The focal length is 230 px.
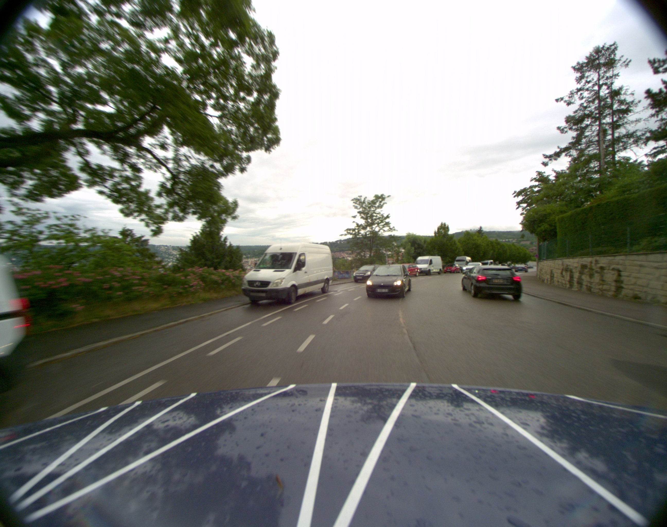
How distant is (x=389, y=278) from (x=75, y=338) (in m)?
10.4

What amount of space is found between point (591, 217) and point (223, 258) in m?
24.9

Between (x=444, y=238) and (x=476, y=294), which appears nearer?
(x=476, y=294)

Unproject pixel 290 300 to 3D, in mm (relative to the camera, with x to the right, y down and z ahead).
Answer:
(-1699, 1326, 9079)

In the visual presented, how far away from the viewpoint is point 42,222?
18724 millimetres

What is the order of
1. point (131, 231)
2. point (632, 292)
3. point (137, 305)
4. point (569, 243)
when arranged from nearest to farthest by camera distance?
point (137, 305) → point (632, 292) → point (569, 243) → point (131, 231)

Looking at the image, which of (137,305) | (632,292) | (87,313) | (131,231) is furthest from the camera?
(131,231)

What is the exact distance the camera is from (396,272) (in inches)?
487

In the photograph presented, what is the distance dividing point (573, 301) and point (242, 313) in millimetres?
13514

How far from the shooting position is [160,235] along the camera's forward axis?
42.8 feet

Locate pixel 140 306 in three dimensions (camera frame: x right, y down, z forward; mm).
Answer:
(-6769, 1391, 8144)

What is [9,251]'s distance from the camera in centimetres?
1837

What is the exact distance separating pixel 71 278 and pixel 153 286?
2546mm

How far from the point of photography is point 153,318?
7.38 metres

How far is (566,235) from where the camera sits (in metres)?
14.3

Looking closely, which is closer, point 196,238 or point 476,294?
point 476,294

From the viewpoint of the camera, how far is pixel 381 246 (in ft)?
110

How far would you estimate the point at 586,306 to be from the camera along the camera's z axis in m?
8.78

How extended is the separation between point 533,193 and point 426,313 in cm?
2162

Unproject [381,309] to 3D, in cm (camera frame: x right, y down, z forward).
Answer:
(172, 159, 859)

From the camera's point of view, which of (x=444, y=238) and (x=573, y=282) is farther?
(x=444, y=238)

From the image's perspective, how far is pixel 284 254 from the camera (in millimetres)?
9999

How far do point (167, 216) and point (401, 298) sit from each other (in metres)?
12.7
